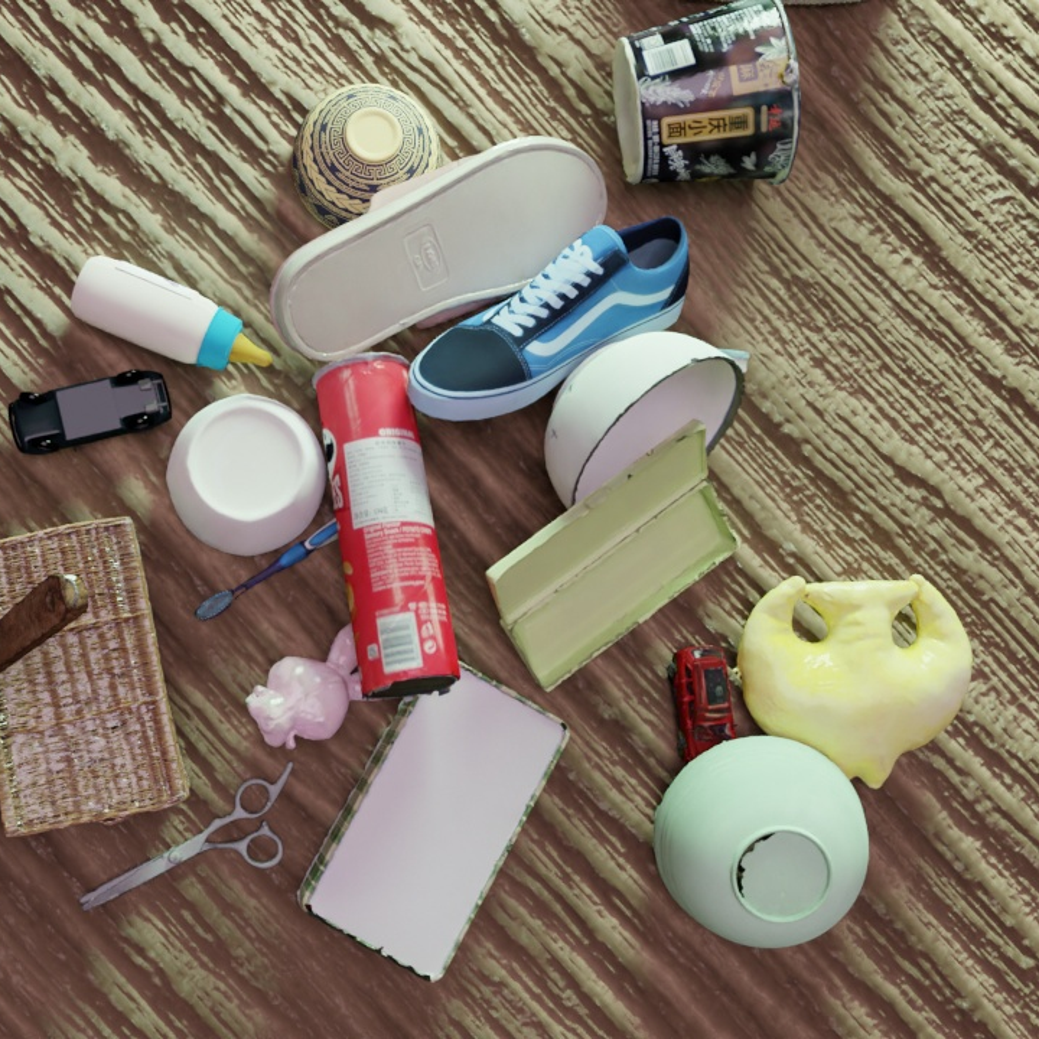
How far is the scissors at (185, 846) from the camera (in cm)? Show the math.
Edge pixels: (85, 910), (292, 764)
Actual size across the view ≈ 17.7 cm
Size in pixels = √((292 − 85)² + (910 − 764)²) = 253 px
Focal length ≈ 1320 px
Distance = focal length × actual size ÷ size in pixels = 1320 × 17.7 ÷ 253 = 92.3 cm
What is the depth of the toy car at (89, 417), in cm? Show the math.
Edge pixels: (11, 428), (169, 395)
Actual size across the view ≈ 11.5 cm
Size in pixels = √((169 − 11)² + (428 − 395)²) = 161 px
Distance = focal length × actual size ÷ size in pixels = 1320 × 11.5 ÷ 161 = 94.3 cm
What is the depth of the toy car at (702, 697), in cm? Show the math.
Edge pixels: (694, 645), (708, 749)
Actual size across the view ≈ 7.6 cm
Size in pixels = √((708 − 694)² + (749 − 645)²) = 105 px
Distance = focal length × actual size ÷ size in pixels = 1320 × 7.6 ÷ 105 = 95.5 cm
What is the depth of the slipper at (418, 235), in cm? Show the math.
Edge pixels: (272, 318), (603, 175)
Actual size across the view ≈ 25.9 cm
Size in pixels = √((603 − 272)² + (318 − 175)²) = 361 px
Distance = focal length × actual size ÷ size in pixels = 1320 × 25.9 ÷ 361 = 94.7 cm
